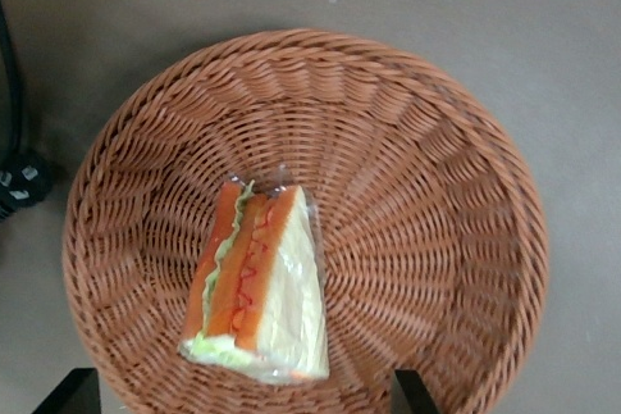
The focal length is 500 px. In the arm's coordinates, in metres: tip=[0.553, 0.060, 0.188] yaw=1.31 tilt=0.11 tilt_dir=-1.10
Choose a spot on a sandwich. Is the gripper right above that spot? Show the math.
Sandwich: pixel (259, 286)
Where the gripper would land: (275, 282)
Offset right in the image ≈ -0.008 m
Offset up in the image ≈ -0.002 m
Image right, in the arm's axes = (cos(yaw), sin(yaw)) = (cos(1.31), sin(1.31)) = (0.258, 0.966)
Image up, in the arm's axes = (-sin(yaw), cos(yaw)) = (-0.966, 0.258)
Move = offset right × image right + offset up × image up = -0.008 × (0.258, 0.966) + (-0.002) × (-0.966, 0.258) = (0.000, -0.008) m
Target = tip + move = (0.553, 0.060) + (0.000, -0.008) = (0.553, 0.052) m
Length of the move = √(0.000² + (-0.008)²) = 0.008 m
Lined up (within 0.02 m)? 0.008 < 0.02, so yes
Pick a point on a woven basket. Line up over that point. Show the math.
Woven basket: pixel (437, 187)
Where the gripper would land: (275, 282)
Offset right in the image ≈ 0.096 m
Offset up in the image ≈ 0.031 m
Image right, in the arm's axes = (cos(yaw), sin(yaw)) = (cos(1.31), sin(1.31)) = (0.258, 0.966)
Image up, in the arm's axes = (-sin(yaw), cos(yaw)) = (-0.966, 0.258)
Move = offset right × image right + offset up × image up = 0.096 × (0.258, 0.966) + 0.031 × (-0.966, 0.258) = (-0.005, 0.101) m
Target = tip + move = (0.553, 0.060) + (-0.005, 0.101) = (0.548, 0.161) m
Length of the move = √((-0.005)² + 0.101²) = 0.101 m
Lined up before the move (within 0.02 m)? 0.101 ≥ 0.02, so no
